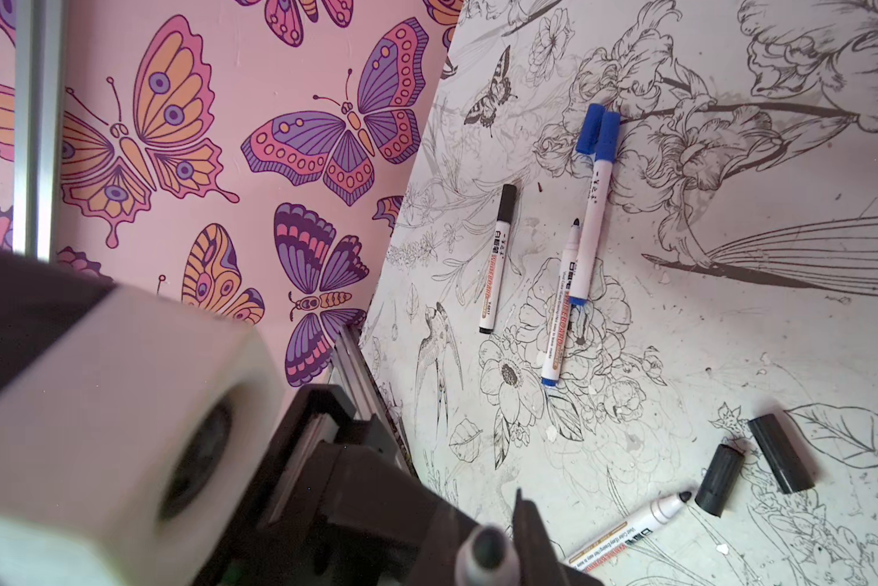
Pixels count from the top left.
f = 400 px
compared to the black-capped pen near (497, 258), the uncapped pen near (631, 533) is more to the right in this shot.
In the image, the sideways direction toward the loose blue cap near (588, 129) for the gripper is right.
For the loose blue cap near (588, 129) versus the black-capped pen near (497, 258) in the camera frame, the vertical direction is up.
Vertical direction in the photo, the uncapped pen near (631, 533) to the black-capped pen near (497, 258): up.
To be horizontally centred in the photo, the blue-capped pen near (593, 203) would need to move left.
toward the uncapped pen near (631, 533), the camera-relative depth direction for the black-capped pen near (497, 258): closer
